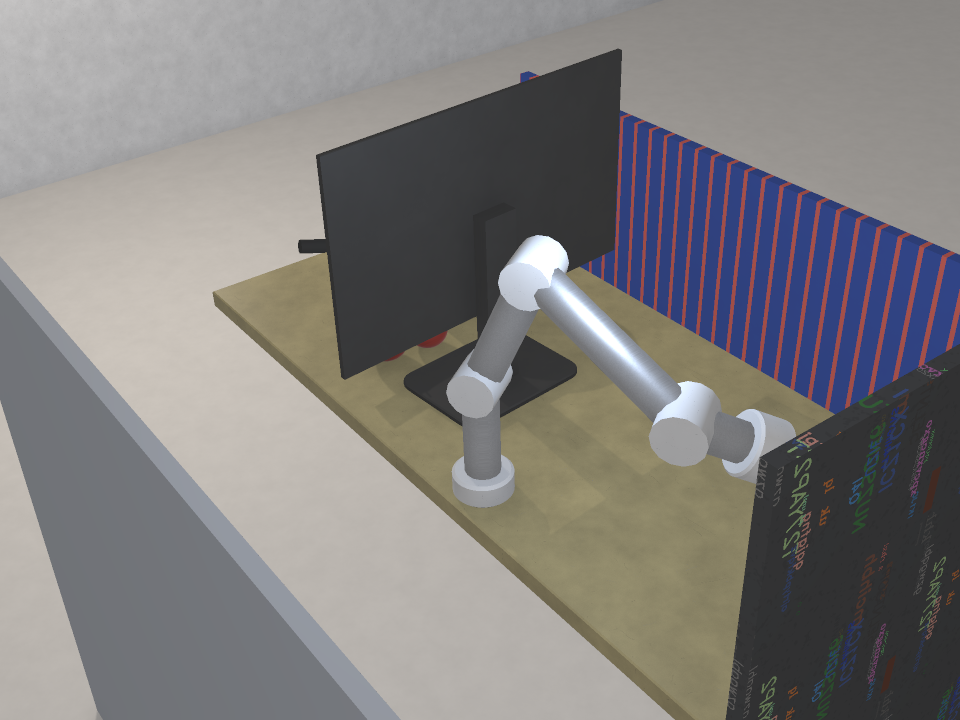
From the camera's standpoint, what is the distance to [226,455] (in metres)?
2.90

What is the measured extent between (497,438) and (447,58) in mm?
3923

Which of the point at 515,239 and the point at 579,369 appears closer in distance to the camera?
the point at 515,239

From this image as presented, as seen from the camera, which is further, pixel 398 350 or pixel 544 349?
pixel 544 349

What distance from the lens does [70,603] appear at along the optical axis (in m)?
2.03

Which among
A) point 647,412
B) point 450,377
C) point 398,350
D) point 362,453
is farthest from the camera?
point 362,453

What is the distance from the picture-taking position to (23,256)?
3793 millimetres

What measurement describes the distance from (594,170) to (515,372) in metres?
0.32

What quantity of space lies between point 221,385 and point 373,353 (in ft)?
5.53

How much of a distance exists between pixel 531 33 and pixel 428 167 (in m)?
4.09

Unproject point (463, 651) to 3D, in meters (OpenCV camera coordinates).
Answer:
(-0.033, 0.580, 2.352)

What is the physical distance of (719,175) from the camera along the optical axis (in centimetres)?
187.0

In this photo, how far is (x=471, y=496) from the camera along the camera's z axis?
1.50m

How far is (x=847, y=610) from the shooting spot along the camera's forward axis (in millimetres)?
1173

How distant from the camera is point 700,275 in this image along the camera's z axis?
199.1 cm

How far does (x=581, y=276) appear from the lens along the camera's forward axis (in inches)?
78.52

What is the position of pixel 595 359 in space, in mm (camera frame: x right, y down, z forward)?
(124, -1, 1266)
